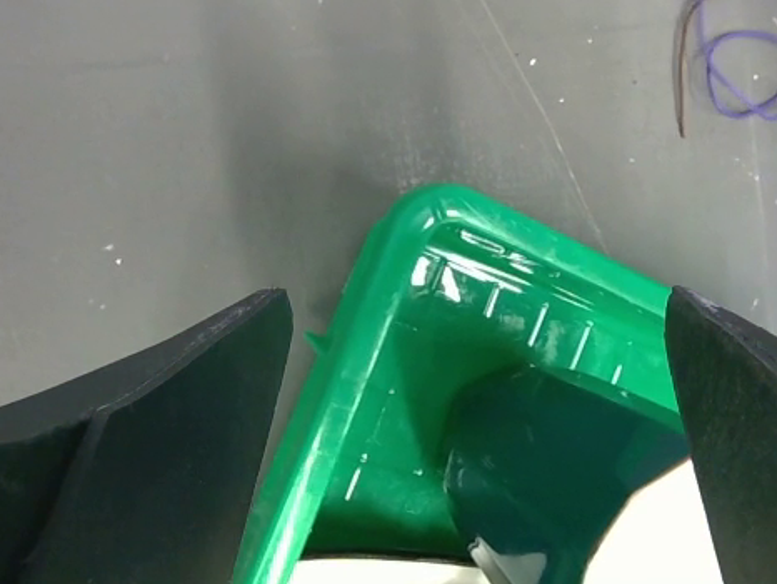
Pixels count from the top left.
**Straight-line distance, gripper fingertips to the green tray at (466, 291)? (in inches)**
4.4 inches.

